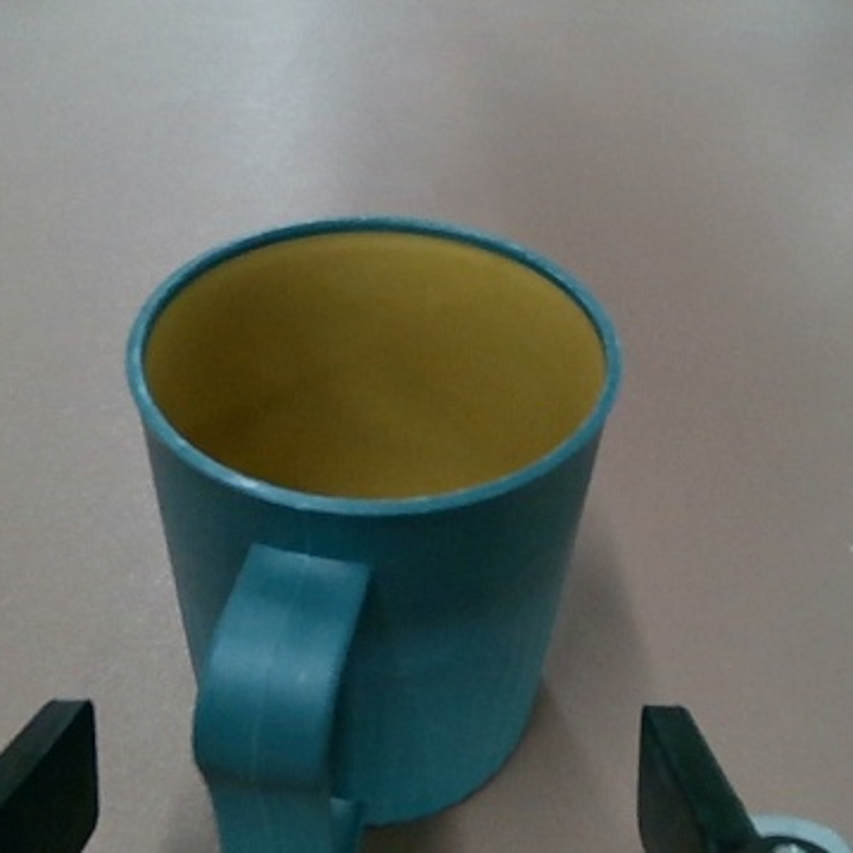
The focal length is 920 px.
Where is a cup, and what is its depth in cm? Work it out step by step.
Position in the image: (371, 397)
Edges: (348, 218), (450, 804)
Span in pixels = √((450 − 348)² + (804 − 218)²) = 595 px
True span ≈ 11.7 cm
Depth = focal length × true span / span in pixels = 920 × 11.7 / 595 = 18.1 cm
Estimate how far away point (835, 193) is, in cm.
43.7
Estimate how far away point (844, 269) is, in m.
0.377
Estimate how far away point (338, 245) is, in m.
0.180
